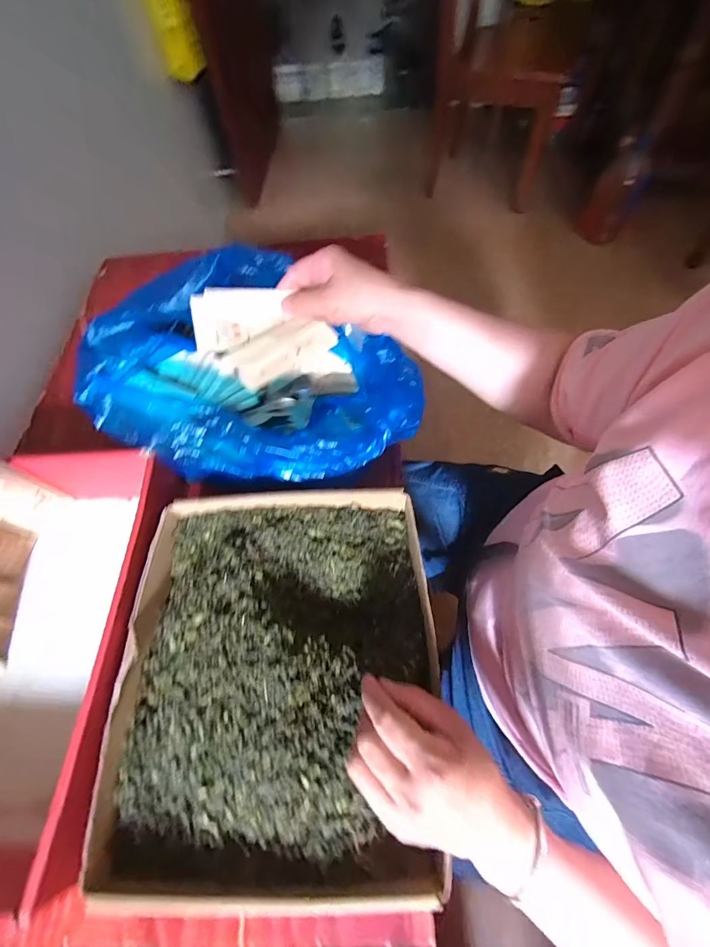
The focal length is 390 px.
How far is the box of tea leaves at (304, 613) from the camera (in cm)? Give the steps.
Endpoints: (267, 493), (267, 912)
Real size ≈ 40.8 cm
Apparent size = 912 - 493 = 419 px
Depth = focal length · real size / apparent size = 390 · 40.8 / 419 = 38.0 cm
